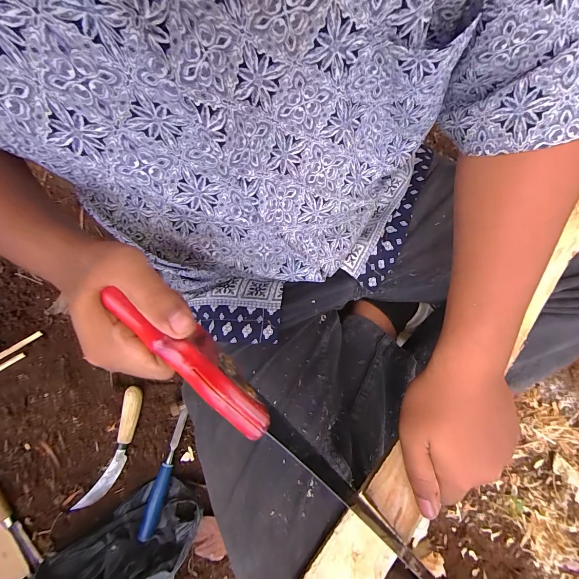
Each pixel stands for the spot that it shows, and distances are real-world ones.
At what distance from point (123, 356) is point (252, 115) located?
172 millimetres

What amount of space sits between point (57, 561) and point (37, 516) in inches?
4.49

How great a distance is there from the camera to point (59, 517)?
1.659 ft

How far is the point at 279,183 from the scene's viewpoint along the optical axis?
0.23 meters

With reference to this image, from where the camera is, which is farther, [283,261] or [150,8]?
[283,261]

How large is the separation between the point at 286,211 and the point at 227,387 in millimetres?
139

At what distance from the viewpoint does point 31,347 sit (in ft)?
1.77

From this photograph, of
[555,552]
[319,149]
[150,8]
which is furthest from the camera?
[555,552]

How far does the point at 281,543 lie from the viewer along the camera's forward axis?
271 mm

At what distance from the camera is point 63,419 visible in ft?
1.73

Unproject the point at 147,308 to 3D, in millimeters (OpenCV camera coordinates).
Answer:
(-88, 12, 188)

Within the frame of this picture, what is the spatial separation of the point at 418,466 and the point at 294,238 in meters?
0.22

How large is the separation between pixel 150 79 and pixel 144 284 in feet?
0.37

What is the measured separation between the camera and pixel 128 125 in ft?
0.58

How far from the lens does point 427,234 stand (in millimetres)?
370

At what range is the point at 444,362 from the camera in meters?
0.25

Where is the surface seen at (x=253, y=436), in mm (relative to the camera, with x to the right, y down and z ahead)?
(-23, 92, 189)

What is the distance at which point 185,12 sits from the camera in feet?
0.46

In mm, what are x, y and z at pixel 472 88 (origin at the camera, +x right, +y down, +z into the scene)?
(134, -148, 224)

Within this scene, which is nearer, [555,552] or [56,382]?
[56,382]

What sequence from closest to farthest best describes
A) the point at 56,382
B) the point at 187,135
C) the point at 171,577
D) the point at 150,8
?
the point at 150,8
the point at 187,135
the point at 171,577
the point at 56,382

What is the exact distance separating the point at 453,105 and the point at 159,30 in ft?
0.75

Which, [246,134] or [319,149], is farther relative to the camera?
[319,149]
